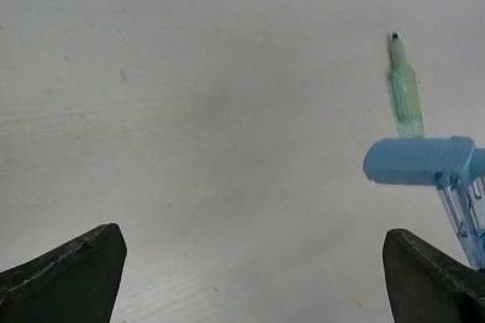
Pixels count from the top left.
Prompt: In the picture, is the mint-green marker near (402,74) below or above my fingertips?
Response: Above.

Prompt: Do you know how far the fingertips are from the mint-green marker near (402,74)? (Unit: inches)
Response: ~13 inches.

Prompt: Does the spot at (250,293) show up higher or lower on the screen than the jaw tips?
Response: Lower.

